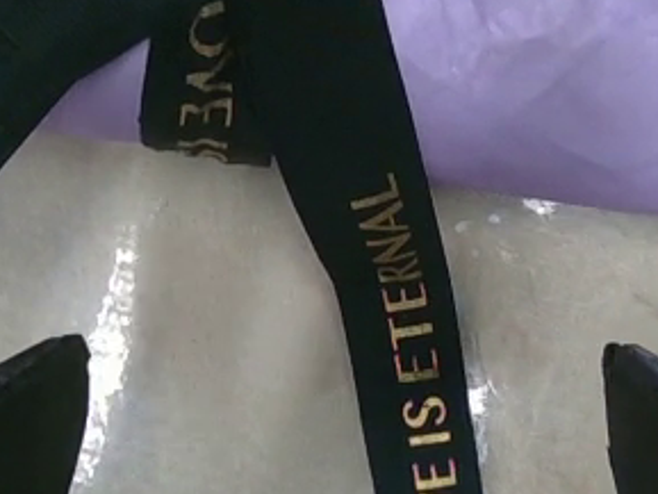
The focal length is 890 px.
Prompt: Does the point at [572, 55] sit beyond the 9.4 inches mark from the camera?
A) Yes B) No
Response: B

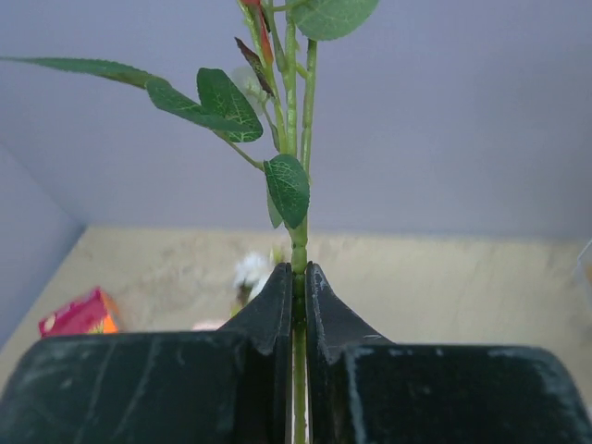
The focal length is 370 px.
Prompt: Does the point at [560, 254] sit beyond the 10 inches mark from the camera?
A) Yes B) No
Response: A

